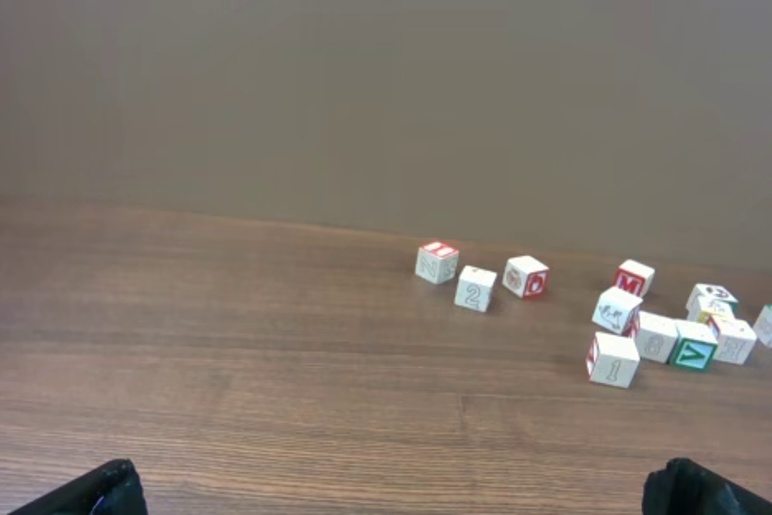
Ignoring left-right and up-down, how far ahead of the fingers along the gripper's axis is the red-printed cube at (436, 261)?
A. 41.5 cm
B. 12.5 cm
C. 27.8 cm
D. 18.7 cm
A.
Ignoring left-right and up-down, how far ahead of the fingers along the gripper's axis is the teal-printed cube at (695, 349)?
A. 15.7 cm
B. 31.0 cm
B.
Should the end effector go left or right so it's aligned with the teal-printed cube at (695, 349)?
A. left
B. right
B.
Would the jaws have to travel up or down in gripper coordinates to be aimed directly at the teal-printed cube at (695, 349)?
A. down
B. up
A.
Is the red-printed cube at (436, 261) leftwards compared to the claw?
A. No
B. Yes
A.
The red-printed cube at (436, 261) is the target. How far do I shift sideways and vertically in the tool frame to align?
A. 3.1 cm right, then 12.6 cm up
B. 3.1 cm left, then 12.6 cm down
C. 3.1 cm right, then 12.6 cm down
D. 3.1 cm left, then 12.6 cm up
C.
